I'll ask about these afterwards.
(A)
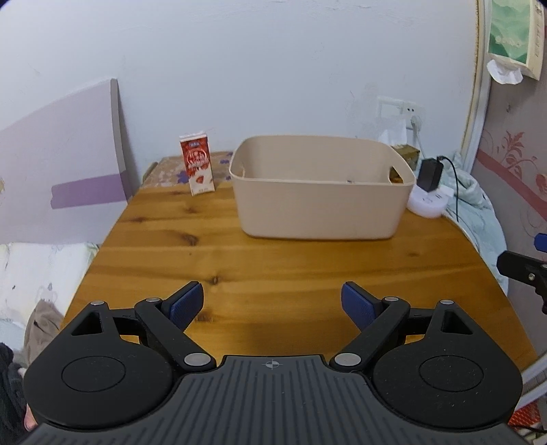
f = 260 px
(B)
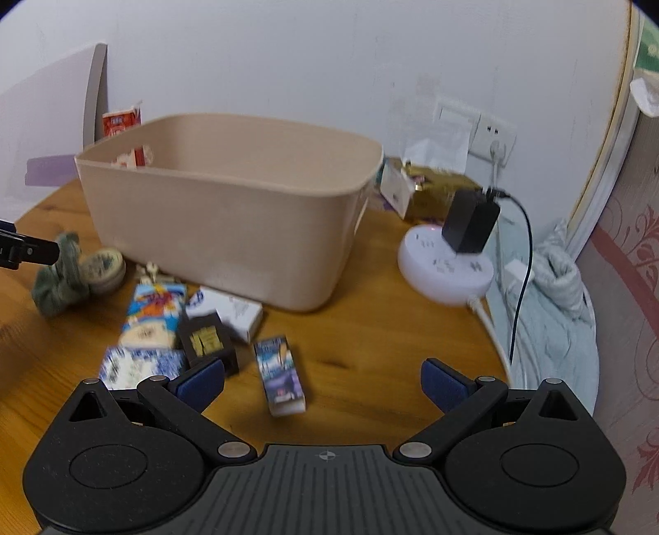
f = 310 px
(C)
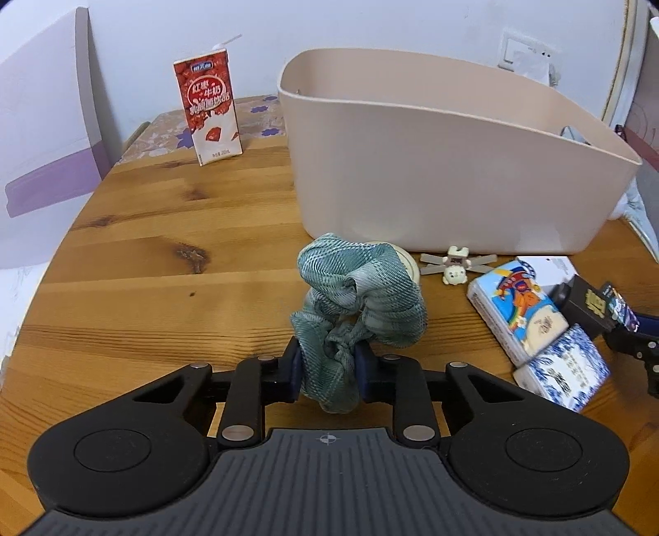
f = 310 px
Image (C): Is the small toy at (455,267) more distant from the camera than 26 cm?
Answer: Nope.
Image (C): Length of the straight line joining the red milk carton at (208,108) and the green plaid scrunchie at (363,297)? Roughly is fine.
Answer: 28 cm.
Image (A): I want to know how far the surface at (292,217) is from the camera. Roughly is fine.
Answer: 38 cm.
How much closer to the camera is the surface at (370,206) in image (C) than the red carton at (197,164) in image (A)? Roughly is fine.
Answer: 33 cm.
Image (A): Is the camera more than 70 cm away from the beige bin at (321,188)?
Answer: Nope.
